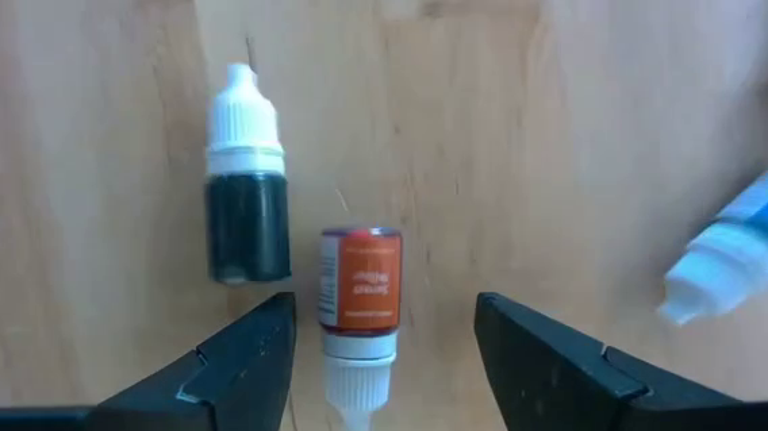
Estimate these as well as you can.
(1) Robot, how far are your fingertips from the white cap @ column 245, row 122? (in cm)
Solution: Approx. 5.8 centimetres
(2) to point at the blue-labelled bottle @ column 736, row 257 how must the gripper move in left right and up down
(in cm)
Solution: 7.7 centimetres to the right and 1.7 centimetres up
(3) How far does the blue-labelled bottle @ column 736, row 257 lie from the point of view of this shot? (in cm)
Solution: Approx. 10.0 centimetres
